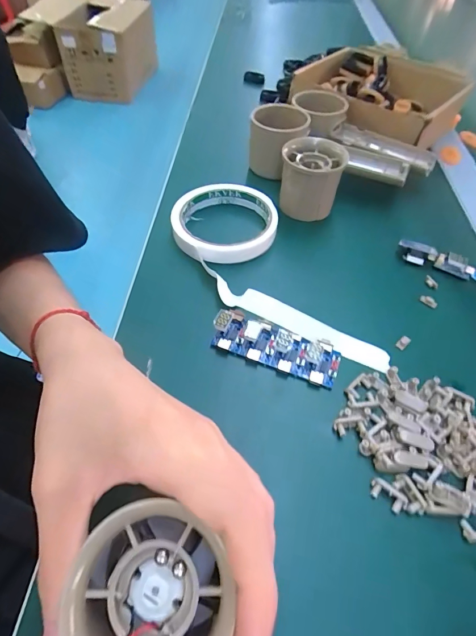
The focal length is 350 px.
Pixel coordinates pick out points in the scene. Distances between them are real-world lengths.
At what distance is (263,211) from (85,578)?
29.0cm

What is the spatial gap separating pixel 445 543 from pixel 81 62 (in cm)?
215.7

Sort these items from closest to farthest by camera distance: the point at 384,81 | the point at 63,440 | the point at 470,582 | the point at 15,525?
1. the point at 63,440
2. the point at 470,582
3. the point at 15,525
4. the point at 384,81

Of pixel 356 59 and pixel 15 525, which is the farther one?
pixel 356 59

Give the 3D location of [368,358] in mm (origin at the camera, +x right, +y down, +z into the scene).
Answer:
(90, 28, 244)

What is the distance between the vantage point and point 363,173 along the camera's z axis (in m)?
0.338

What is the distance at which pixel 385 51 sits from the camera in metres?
0.441

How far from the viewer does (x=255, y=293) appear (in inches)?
9.83

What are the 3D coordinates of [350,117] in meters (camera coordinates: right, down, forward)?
(0.120, -0.213, 0.378)

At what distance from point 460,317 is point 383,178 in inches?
5.70

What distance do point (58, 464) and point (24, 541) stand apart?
6.82 inches

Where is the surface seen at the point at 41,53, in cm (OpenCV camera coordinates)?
(-93.3, -125.1, 168.3)

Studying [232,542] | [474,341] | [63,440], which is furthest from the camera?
[474,341]

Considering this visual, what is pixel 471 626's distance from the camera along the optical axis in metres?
0.163

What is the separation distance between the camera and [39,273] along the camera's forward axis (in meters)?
0.282

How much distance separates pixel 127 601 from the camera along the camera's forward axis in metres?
0.128

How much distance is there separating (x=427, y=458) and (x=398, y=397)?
0.037 meters

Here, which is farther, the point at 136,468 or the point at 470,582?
the point at 470,582

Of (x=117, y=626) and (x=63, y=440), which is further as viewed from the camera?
(x=63, y=440)

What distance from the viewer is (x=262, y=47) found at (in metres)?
0.938

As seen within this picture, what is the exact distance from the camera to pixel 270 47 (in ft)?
3.025

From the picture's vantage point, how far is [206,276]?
0.944 ft

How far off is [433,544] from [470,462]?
48mm
